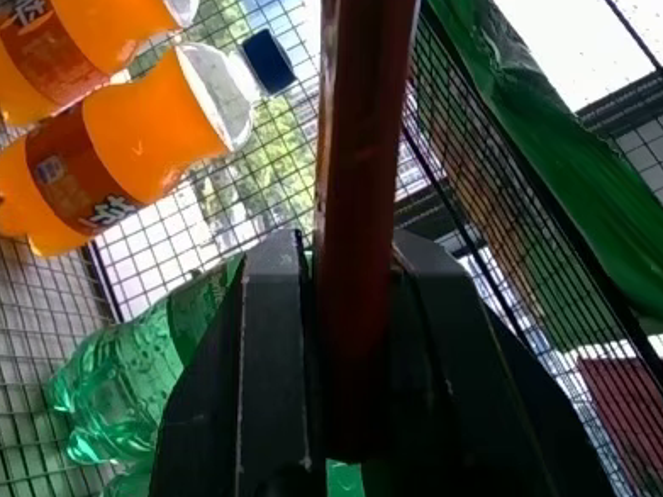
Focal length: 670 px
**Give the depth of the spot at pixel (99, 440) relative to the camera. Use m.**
0.281 m

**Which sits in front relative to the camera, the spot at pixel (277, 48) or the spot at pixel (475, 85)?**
the spot at pixel (475, 85)

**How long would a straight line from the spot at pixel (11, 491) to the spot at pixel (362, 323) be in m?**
0.226 m

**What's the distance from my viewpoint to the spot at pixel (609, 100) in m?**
0.818 m

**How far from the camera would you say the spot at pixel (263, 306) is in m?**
0.074 m

